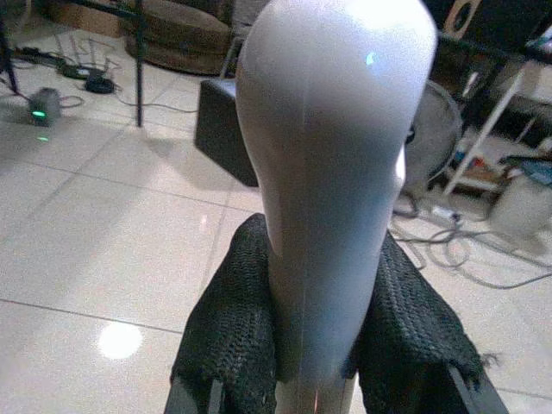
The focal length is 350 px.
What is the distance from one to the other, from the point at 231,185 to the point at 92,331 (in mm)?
665

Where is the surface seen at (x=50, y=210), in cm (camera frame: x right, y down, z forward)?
(-63.6, 0.4, 97.7)

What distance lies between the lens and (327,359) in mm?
66

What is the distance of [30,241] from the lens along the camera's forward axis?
888 mm

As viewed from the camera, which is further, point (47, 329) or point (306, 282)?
point (47, 329)

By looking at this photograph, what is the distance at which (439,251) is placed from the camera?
1.251m

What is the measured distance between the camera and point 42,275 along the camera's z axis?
0.827m

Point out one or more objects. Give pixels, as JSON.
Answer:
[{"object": "broom", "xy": [331, 164]}]

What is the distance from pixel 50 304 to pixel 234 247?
34.91 inches

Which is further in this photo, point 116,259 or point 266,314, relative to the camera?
point 116,259

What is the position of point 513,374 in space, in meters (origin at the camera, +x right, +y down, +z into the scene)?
(0.606, 0.428, 0.904)

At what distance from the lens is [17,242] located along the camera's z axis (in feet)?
2.873

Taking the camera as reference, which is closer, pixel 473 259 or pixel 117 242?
pixel 117 242

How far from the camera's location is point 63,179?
108.3cm

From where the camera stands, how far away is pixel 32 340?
0.716 m

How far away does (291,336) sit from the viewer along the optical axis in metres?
0.065

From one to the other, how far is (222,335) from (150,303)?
0.860 meters

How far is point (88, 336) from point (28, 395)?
0.135 metres
